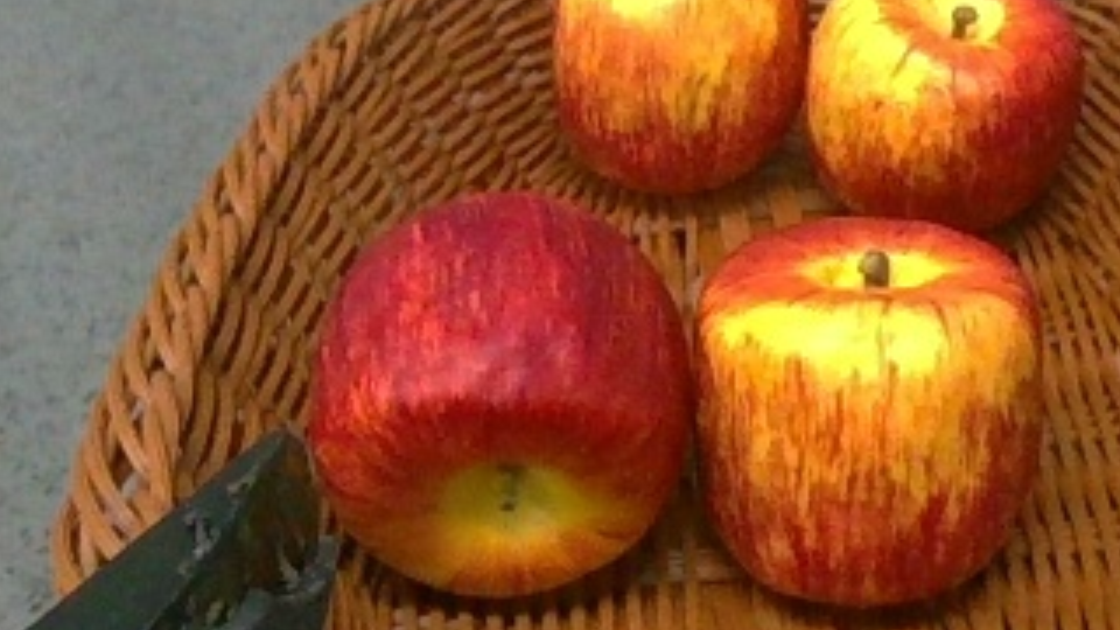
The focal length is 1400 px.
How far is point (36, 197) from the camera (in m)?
0.415
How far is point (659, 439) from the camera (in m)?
0.245
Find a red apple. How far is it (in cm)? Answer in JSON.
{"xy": [677, 43], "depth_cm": 35.6}
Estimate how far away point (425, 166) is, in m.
0.368
